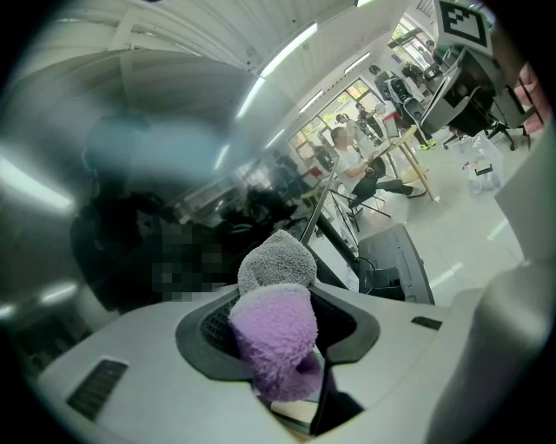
Input: For this image, determine the depth of the surface at [287, 264]. In inches, please. No need to be exact. Number only.
Output: 4
Input: Distance from camera: which is greater, the surface at [329, 279] or the surface at [318, 236]?
Output: surface at [318, 236]
Input: please estimate depth for the surface at [392, 244]
In inches, please. No need to be exact. Number only.
Output: 18
Input: Straight-line distance, the surface at [249, 316] to the surface at [329, 279] in inches? No need to be exact. Number only.
Output: 15
Input: What's the spatial distance between the surface at [287, 264] and the surface at [318, 236] in inches? No need to be exact. Number only.
Output: 43
Input: Give me the range from the camera to the surface at [347, 232]. In inches, please. No need to be exact. Number only.
Output: 48
Input: I'm checking: the surface at [233, 321] further than 1.9 inches from the camera?
Output: yes
Input: Are the camera and the surface at [249, 316] separated by more than 6 inches?
Output: no
